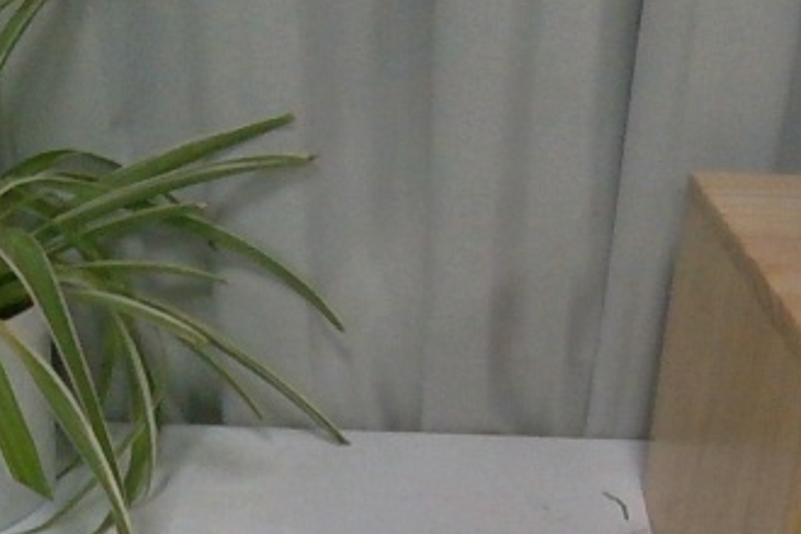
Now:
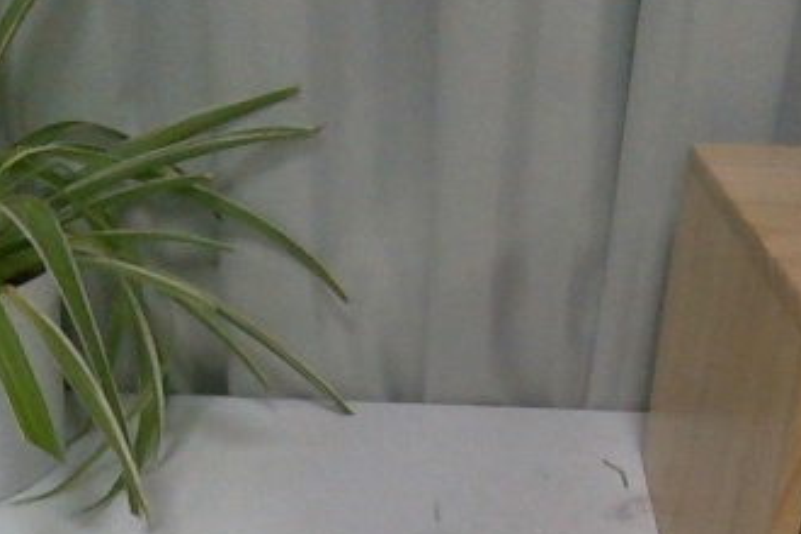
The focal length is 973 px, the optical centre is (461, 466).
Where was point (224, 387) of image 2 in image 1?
[218, 416]
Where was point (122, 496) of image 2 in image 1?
[112, 532]
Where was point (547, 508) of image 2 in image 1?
out of view
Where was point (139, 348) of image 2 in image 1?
[131, 379]
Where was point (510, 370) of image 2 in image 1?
[508, 398]
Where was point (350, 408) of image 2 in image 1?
[346, 438]
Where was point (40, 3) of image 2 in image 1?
[30, 31]
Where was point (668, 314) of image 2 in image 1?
[668, 344]
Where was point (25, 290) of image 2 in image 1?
[13, 323]
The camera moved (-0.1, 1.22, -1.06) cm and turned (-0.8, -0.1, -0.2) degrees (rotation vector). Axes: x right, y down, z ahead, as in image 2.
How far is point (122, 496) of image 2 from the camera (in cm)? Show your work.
Same point in image 1: (112, 532)
Lens distortion: small
With the camera's turn undone = (112, 532) rotated by (0.8, 0.1, 0.2) degrees = (114, 517)
Shift in y = 517 - 496 = 21 px
Pixels from centre = 517 - 466 = 51 px
Depth = (focal length · move down - pixels from centre · move ahead) / shift = (973 · 1.22 - 51 · (-1.06)) / 21 = (1187.06 - (-54.06)) / 21 = 1241.12 / 21 = 59.1 cm
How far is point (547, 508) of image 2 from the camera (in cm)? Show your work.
Same point in image 1: out of view, so can't triangulate
Estimated depth ≈ 60.7 cm
